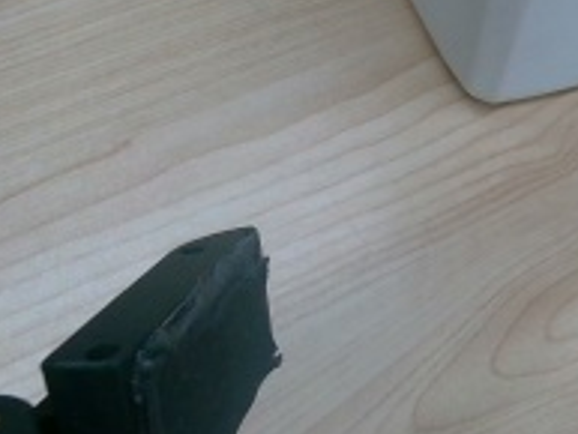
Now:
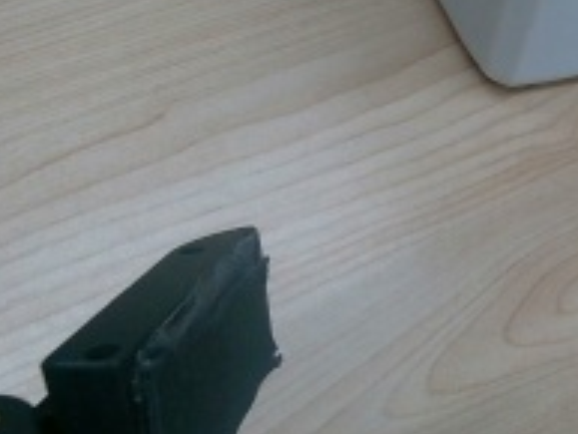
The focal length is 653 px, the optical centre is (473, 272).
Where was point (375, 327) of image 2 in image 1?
[357, 363]
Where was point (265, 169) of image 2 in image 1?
[238, 196]
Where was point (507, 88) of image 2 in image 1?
[489, 104]
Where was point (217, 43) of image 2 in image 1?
[185, 62]
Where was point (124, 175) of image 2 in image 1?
[89, 207]
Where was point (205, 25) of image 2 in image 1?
[172, 43]
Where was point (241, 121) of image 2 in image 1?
[211, 145]
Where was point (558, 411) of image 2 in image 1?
out of view
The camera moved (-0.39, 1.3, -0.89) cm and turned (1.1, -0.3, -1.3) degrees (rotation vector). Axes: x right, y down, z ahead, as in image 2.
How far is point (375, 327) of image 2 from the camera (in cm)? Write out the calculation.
Match in image 1: (357, 363)
Lens distortion: small
With the camera's turn undone = (357, 363) rotated by (-1.1, 0.3, 1.3) degrees = (358, 373)
Shift in y = 373 - 327 = 46 px
Pixels from centre = 373 - 272 = 101 px
Depth = (focal length * move down - pixels from centre * move ahead) / shift = (653 * 1.3 - 101 * (-0.89)) / 46 = (848.9 - (-89.89)) / 46 = 938.79 / 46 = 20.4 cm
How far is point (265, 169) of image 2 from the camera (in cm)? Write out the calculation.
Match in image 1: (238, 196)
Lens distortion: small
With the camera's turn undone = (238, 196) rotated by (-1.1, 0.3, 1.3) degrees = (244, 204)
Shift in y = 204 - 169 = 35 px
Pixels from centre = 204 - 272 = -68 px
Depth = (focal length * move down - pixels from centre * move ahead) / shift = (653 * 1.3 - (-68) * (-0.89)) / 35 = (848.9 - 60.52) / 35 = 788.38 / 35 = 22.5 cm
